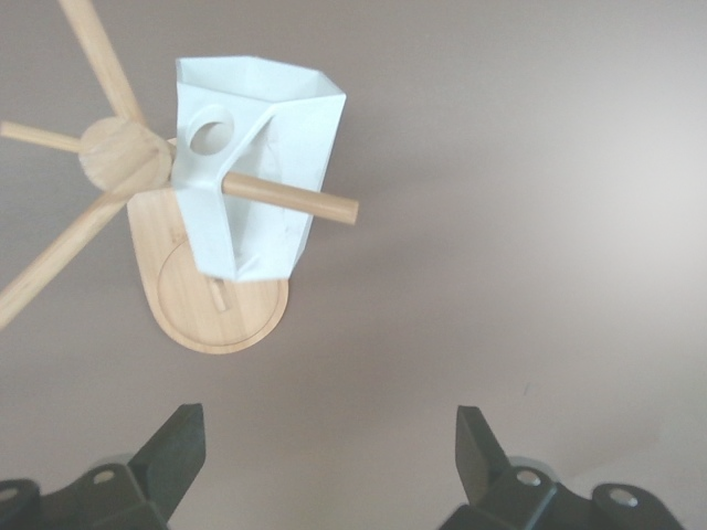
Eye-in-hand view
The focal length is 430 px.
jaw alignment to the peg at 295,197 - left: 14 millimetres / up: 90 millimetres
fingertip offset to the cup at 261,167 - left: 32 millimetres / up: 105 millimetres / forward: 32 millimetres
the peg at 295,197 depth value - 169 millimetres
